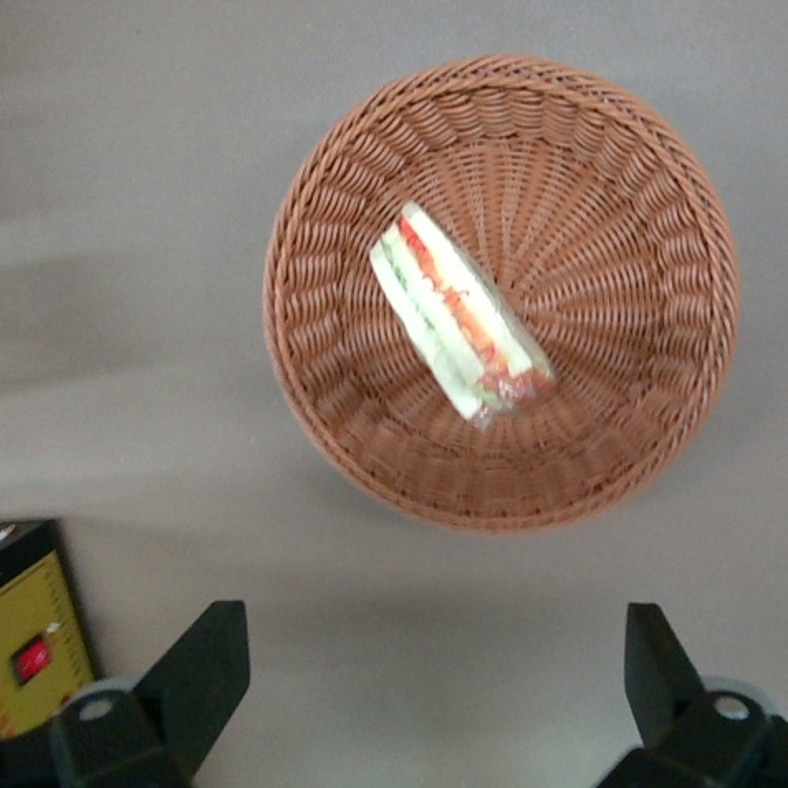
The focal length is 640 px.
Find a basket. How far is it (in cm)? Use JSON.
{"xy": [651, 216], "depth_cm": 41.2}
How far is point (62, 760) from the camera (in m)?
0.093
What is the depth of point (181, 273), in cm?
45.1
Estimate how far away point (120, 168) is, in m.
0.433
